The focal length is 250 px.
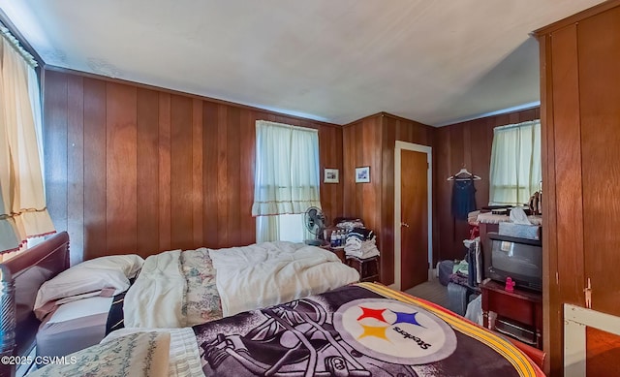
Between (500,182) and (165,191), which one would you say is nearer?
(165,191)

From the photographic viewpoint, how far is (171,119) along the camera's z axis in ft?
8.84

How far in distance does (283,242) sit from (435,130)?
10.5 feet

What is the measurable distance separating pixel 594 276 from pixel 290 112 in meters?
3.17

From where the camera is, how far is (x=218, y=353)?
104cm

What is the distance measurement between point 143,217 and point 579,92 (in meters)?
3.53

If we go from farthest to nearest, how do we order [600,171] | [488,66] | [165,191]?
[165,191]
[488,66]
[600,171]

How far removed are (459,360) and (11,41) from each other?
10.0ft

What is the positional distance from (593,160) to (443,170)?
2.76m

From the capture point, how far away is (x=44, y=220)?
1.84 m

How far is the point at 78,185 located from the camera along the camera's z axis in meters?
2.26

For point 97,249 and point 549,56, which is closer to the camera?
point 549,56

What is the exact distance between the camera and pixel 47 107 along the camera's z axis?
2.17 m

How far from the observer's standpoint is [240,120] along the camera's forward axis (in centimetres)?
314

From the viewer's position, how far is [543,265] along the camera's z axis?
165 centimetres

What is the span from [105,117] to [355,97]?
250cm

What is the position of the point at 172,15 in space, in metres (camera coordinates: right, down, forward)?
(-0.82, -1.03, 1.51)

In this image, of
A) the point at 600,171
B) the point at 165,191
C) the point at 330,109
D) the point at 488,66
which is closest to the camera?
the point at 600,171

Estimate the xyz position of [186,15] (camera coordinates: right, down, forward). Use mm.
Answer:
(-736, -1033, 1507)

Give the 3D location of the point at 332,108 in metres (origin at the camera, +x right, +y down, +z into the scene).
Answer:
(0.29, -1.03, 3.23)

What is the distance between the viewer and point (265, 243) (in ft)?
9.43

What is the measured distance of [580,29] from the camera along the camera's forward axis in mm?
1505
